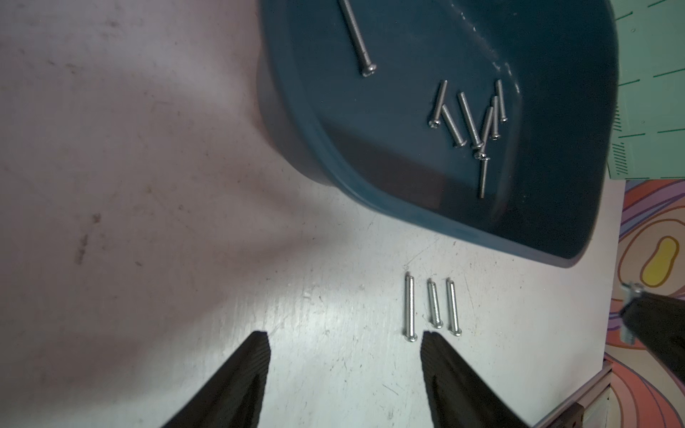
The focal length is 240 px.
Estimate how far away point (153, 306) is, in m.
0.097
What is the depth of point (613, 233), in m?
0.429
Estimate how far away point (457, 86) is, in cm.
17.9
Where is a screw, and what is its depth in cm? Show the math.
Pixel: (436, 321)
Endpoints: (428, 279), (438, 328)
Size in the image = sqrt((438 - 428)^2 + (328 - 279)^2) = 50 px
Real size ≈ 3.5 cm
Distance from the camera = focal length * real size / size in the image = 240 * 3.5 / 50 = 16.8 cm
